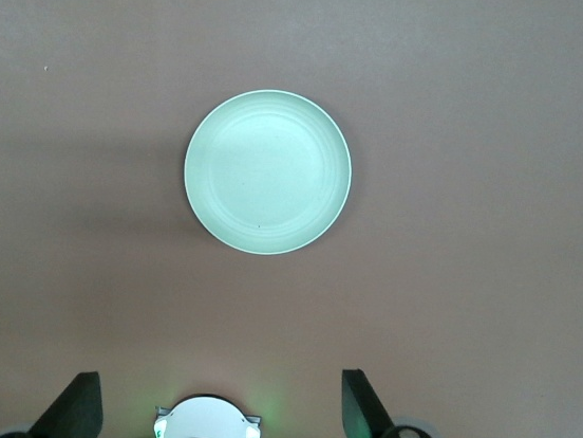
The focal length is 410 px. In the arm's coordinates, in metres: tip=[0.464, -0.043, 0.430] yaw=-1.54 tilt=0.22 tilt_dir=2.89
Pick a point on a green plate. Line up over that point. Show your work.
Green plate: pixel (268, 166)
Spot straight below the gripper: (256, 172)
Offset right in the image ≈ 0.017 m
Offset up in the image ≈ 0.008 m
Image right, in the arm's axes = (cos(yaw), sin(yaw)) = (cos(-1.54), sin(-1.54)) = (0.031, -1.000)
Image up, in the arm's axes = (-sin(yaw), cos(yaw)) = (1.000, 0.031)
Move = offset right * image right + offset up * image up = 0.017 * (0.031, -1.000) + 0.008 * (1.000, 0.031) = (0.009, -0.017) m
New position = tip + move = (0.464, -0.043) + (0.009, -0.017) = (0.473, -0.060) m
Length of the move = sqrt(0.009^2 + (-0.017)^2) = 0.019 m
Lined up before moving (within 0.02 m)? 0.019 < 0.02, so yes
